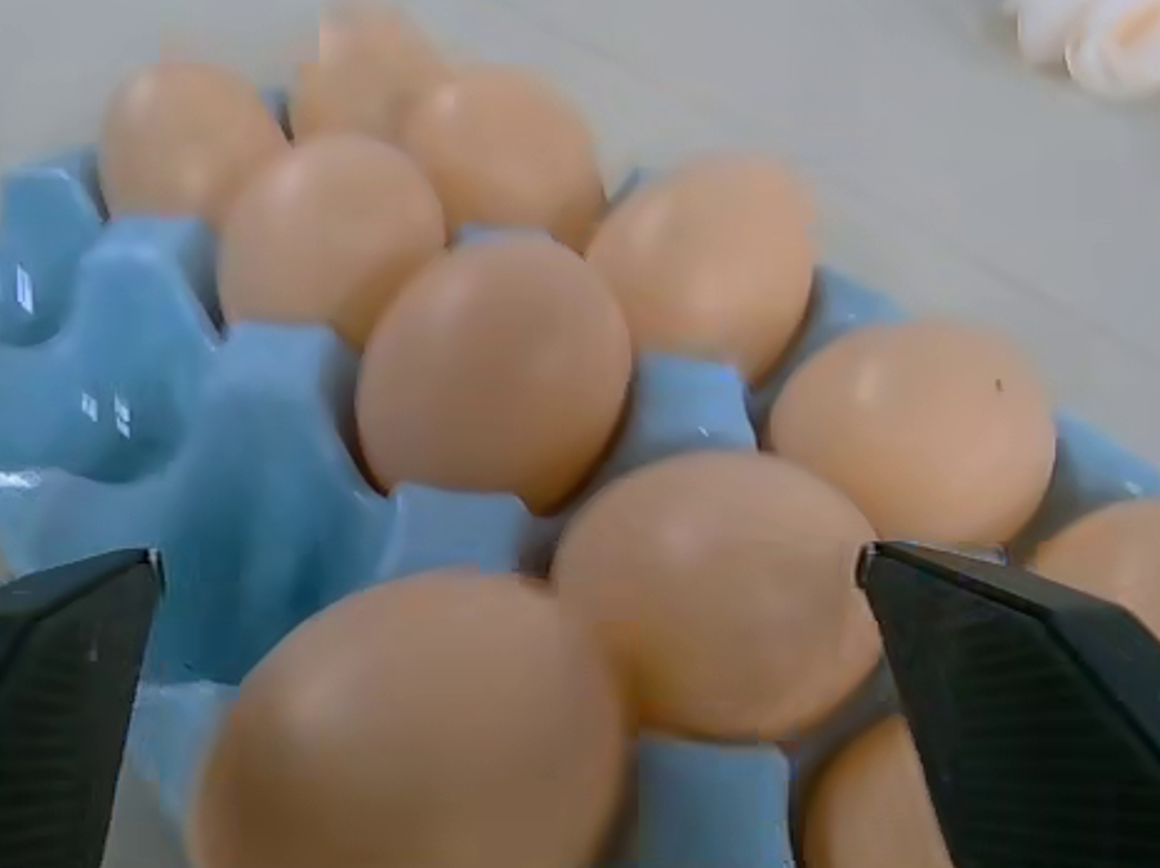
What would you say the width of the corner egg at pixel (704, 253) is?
Looks like 38 millimeters.

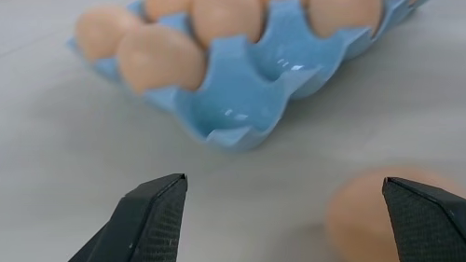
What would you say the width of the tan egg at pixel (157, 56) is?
Looks like 43 millimeters.

